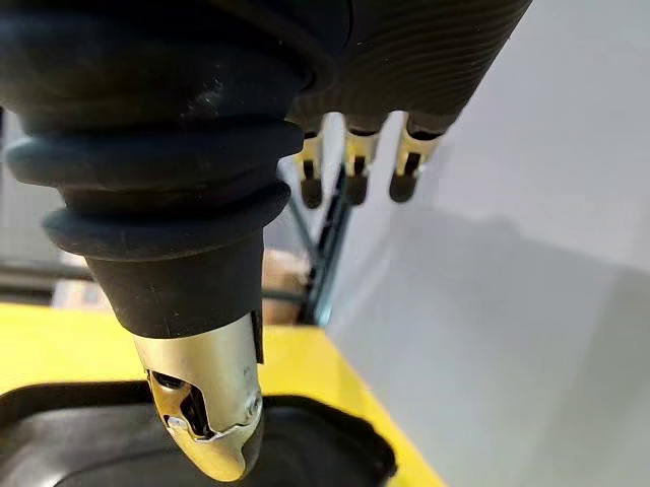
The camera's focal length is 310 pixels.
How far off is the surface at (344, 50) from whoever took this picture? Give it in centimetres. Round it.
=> 7 cm
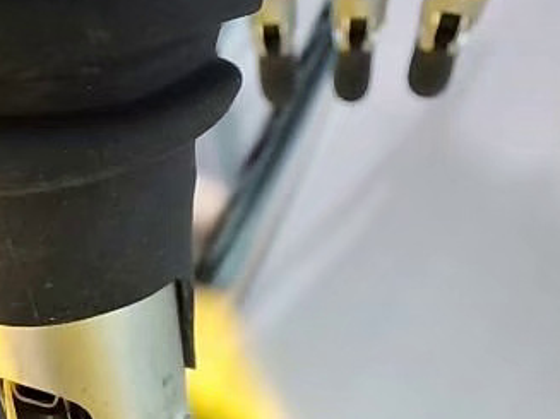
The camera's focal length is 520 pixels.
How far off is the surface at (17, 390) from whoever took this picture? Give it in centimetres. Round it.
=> 7 cm
